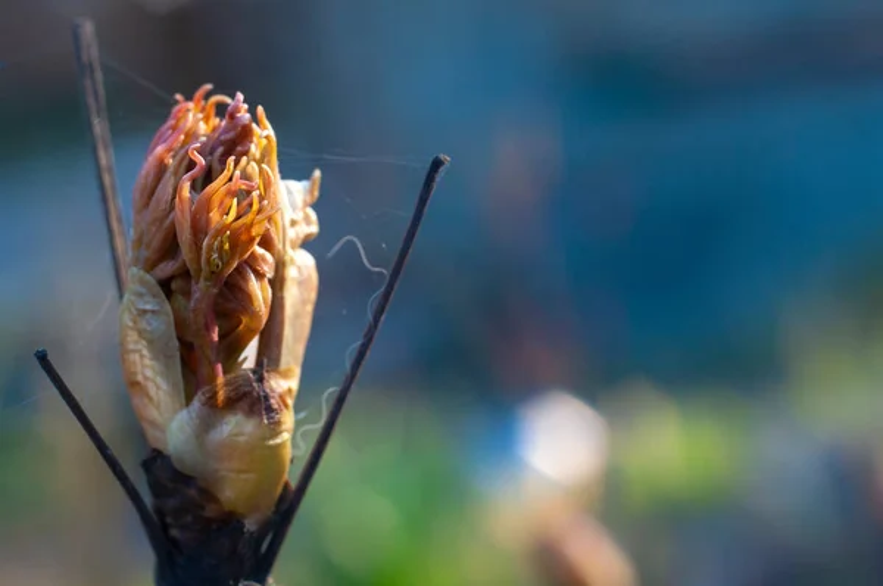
The real-world distance between the dark twig located at x=349, y=379 and pixel x=247, y=414 is approximately 0.8 cm.
The range from the camera to the dark twig located at x=349, y=379 is 10.8 cm.
Measured from the camera, pixel x=247, y=414 is 10.7 cm away.
The z-distance from the camera to pixel x=194, y=461 is 10.8 cm.
